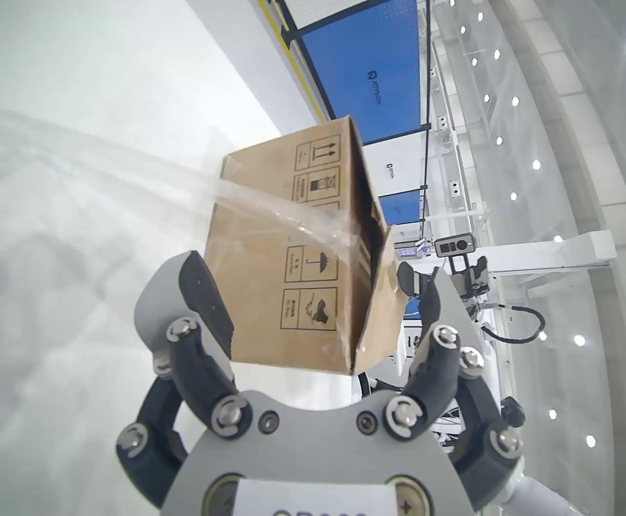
Input: Would you say the spot at pixel column 324, row 81 lies more than 100 centimeters from where the camera is?
Output: Yes
Input: Determine whether the spot at pixel column 480, row 178 is located at a distance greater than 400 centimeters from the camera.
Output: Yes
Input: Quick one: depth of the spot at pixel column 534, row 48? Reply in plain English.
Output: The depth is 592 centimeters.
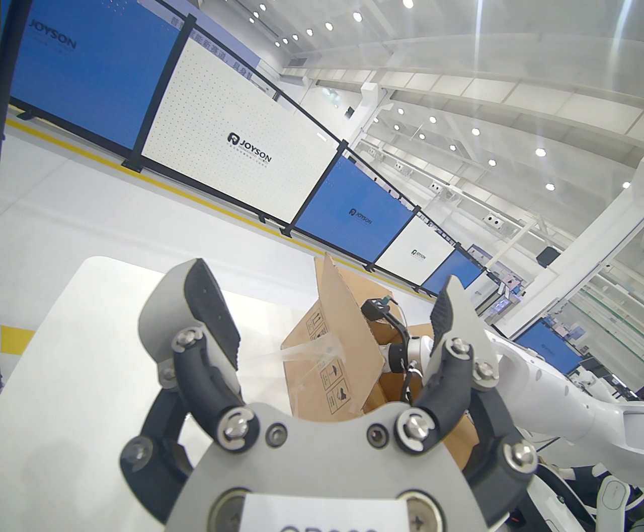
Input: Would you say the spot at pixel column 240, row 95 lies more than 400 centimeters from where the camera is?
Output: No
Input: Determine whether the spot at pixel column 101, row 431 is located at a distance greater than 20 centimeters from the camera.
Output: Yes
Input: Quick one: depth of the spot at pixel column 88, row 27? Reply in plain English.
Output: The depth is 128 centimeters.
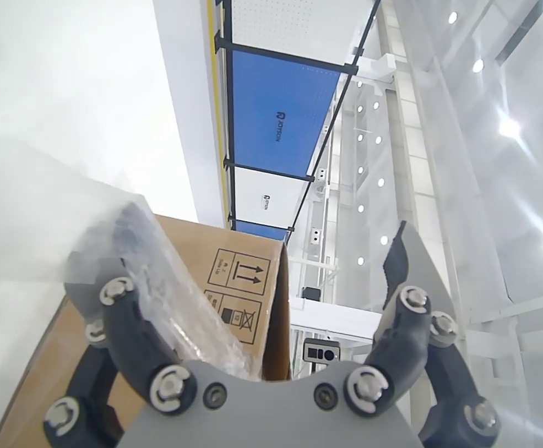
Input: Would you say the spot at pixel column 256, row 47 lies more than 490 centimeters from where the camera is?
Output: No
Input: Determine whether the spot at pixel column 517, row 177 is located at a distance greater than 1000 centimeters from the camera.
Output: No
Input: Quick one: depth of the spot at pixel column 299, row 267? Reply in plain English.
Output: The depth is 905 centimeters.
